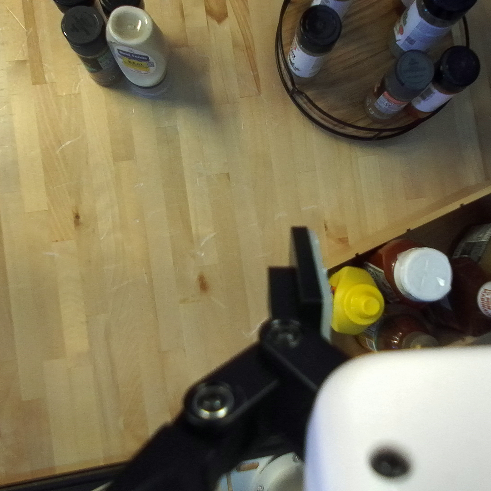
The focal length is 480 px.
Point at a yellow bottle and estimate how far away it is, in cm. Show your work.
Location: (354, 307)
Edges: (356, 267), (359, 333)
Apparent size = sqrt((359 - 356)**2 + (333 - 267)**2) = 66 px
Real size ~ 6.8 cm
Depth = focal length * real size / apparent size = 480 * 6.8 / 66 = 49.5 cm
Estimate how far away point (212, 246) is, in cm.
59.9
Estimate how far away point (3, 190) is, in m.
0.581
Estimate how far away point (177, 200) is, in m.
0.599
